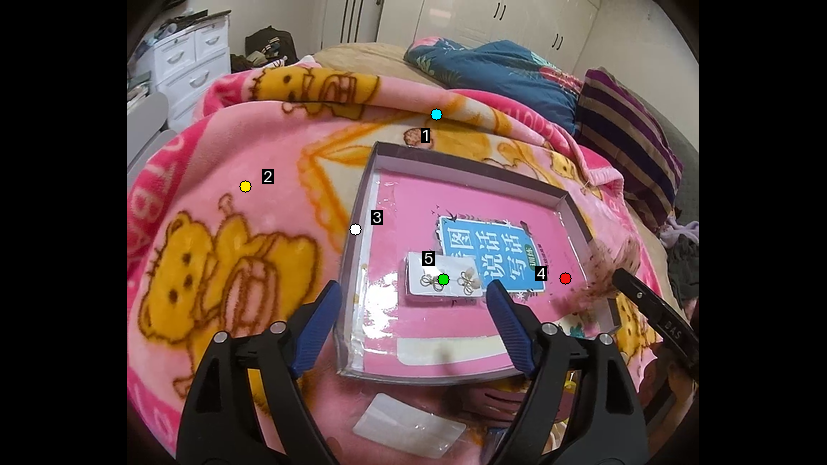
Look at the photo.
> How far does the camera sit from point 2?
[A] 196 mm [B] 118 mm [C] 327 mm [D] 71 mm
A
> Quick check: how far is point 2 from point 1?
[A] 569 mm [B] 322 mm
B
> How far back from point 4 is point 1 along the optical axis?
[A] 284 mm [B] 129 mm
B
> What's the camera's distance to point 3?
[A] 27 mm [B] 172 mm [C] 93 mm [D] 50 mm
B
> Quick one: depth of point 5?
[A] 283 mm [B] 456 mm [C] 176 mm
C
